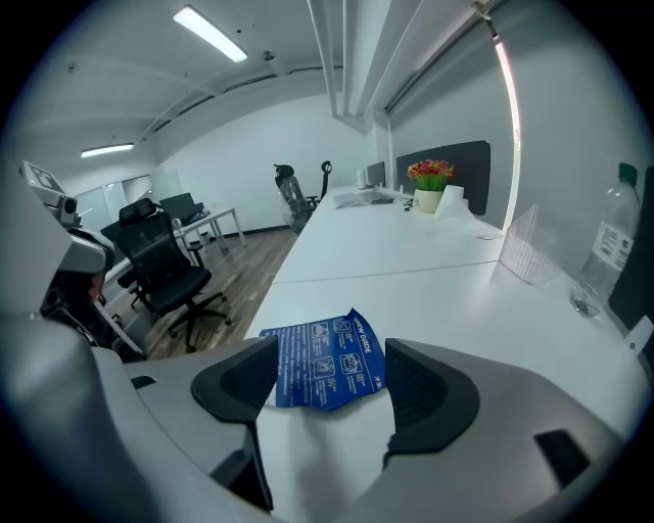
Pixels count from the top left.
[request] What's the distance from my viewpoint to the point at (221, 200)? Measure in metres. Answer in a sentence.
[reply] The distance between the camera and the point at (221, 200) comes out to 2.93 meters.
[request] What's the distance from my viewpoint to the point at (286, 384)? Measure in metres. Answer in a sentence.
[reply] The distance between the camera and the point at (286, 384) comes out to 0.11 meters.
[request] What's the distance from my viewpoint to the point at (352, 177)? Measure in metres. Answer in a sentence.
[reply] The distance between the camera and the point at (352, 177) comes out to 2.62 meters.
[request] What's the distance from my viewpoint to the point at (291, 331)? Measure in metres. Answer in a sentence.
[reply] The distance between the camera and the point at (291, 331) comes out to 0.15 meters.
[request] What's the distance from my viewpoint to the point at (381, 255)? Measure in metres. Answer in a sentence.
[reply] The distance between the camera and the point at (381, 255) comes out to 0.27 meters.
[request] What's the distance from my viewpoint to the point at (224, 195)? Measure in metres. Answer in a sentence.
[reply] The distance between the camera and the point at (224, 195) comes out to 2.87 meters.
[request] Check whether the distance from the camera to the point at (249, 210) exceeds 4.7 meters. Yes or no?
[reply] no
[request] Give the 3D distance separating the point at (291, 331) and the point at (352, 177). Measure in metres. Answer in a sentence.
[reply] In the real scene, the point at (291, 331) and the point at (352, 177) are separated by 3.03 meters, point to point.
